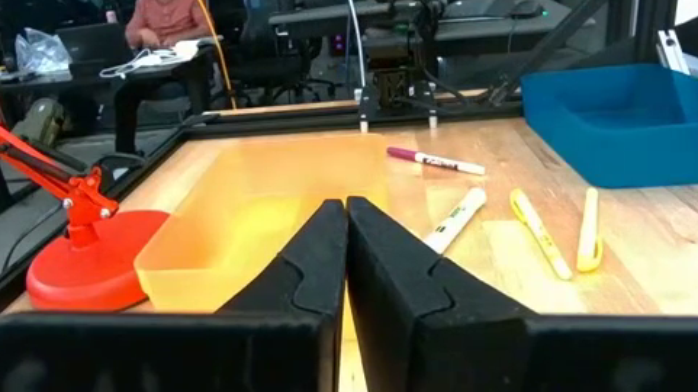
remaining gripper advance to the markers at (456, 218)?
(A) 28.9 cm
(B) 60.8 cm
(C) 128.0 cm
A

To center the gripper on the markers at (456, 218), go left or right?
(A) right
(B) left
A

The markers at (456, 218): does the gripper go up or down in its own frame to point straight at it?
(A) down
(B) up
A

